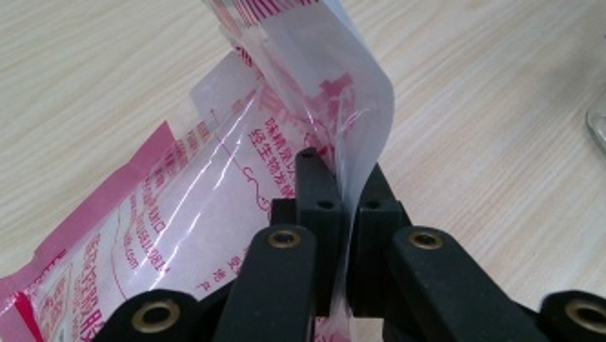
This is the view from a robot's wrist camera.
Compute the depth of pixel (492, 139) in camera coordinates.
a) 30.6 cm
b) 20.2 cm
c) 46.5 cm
b)
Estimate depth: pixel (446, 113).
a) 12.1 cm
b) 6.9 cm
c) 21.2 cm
c)
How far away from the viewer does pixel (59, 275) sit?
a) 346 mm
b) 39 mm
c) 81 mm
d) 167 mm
d)
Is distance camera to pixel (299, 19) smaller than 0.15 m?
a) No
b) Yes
b)
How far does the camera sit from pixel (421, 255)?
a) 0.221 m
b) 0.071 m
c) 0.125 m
b)
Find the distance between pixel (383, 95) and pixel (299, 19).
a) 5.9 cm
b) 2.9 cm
b)
